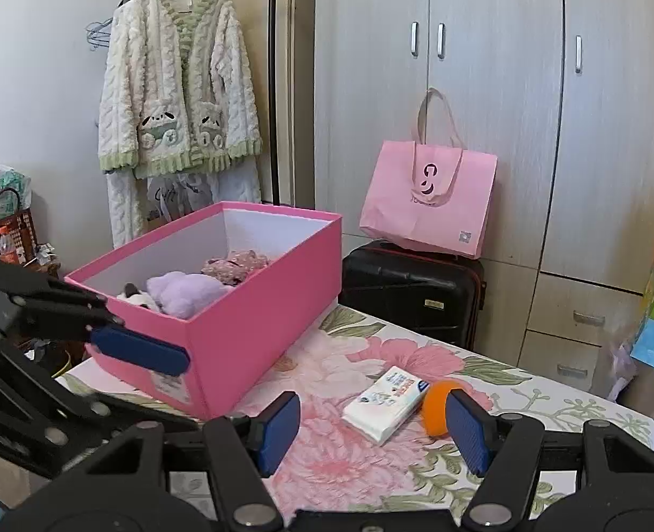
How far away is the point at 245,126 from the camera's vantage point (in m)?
1.303

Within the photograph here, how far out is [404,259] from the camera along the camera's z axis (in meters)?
1.004

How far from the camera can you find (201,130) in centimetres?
123.5

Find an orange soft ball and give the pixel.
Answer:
(438,407)

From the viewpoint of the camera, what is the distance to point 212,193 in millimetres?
1626

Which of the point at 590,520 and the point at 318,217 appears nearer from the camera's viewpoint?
the point at 590,520

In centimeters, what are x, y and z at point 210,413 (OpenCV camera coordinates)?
(-10.5, 12.7, 32.4)

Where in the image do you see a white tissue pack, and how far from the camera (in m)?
(384, 404), 0.322 m

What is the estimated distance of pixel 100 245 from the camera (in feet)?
5.365

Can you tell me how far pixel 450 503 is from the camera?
243 mm

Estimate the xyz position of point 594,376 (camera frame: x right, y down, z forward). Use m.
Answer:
(0.809, 0.320, 0.976)

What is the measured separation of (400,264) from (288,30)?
939 millimetres

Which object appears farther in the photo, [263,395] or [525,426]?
[263,395]

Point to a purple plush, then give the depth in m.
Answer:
(183, 292), 0.403 m

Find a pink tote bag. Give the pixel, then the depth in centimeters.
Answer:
(430,198), 96.7 centimeters

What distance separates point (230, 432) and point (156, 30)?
4.321ft

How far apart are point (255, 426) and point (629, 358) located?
43.87 inches

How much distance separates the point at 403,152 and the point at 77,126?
136.7 centimetres

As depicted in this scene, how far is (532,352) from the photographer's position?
1.087m

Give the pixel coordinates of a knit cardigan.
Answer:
[178,91]

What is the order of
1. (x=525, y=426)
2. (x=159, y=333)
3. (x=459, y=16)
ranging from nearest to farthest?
(x=525, y=426), (x=159, y=333), (x=459, y=16)

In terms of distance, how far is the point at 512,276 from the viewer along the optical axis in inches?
41.16

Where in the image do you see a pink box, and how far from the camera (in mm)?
[258,327], 384 mm
